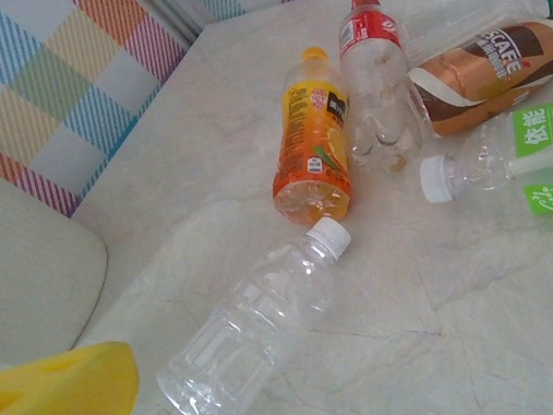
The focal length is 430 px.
Which horizontal direction in the frame leads the brown coffee bottle at (485, 75) to the orange juice bottle at (311, 190)?
a) left
b) right
=> a
Relative to the photo, should the orange juice bottle at (311, 190) be pushed down or up so it arrives at the brown coffee bottle at (485, 75)?
a) up
b) down
=> a
